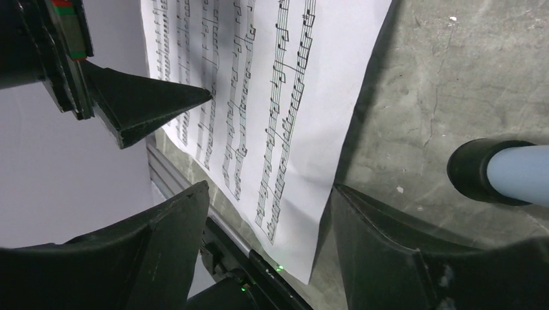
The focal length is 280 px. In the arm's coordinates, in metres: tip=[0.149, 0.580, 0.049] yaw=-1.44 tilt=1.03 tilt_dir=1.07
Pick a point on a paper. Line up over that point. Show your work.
Paper: pixel (277, 54)
Going straight down, the gripper lands at: (306, 176)
Gap right in the image ≈ -0.027 m
Gap up in the image ≈ 0.067 m
Image right, in the arm's axes = (cos(yaw), sin(yaw)) = (cos(-1.44), sin(-1.44)) = (0.130, -0.991)
Image up, in the arm's axes = (-sin(yaw), cos(yaw)) = (0.991, 0.130)
Move = gap right · image right + gap up · image up = -0.027 · (0.130, -0.991) + 0.067 · (0.991, 0.130) = (0.063, 0.035) m
Target = tip + move = (0.149, 0.580) + (0.063, 0.035) = (0.212, 0.615) m
Length of the move = √(0.063² + 0.035²) = 0.072 m
Lined up before the move (within 0.02 m)? 0.072 ≥ 0.02, so no
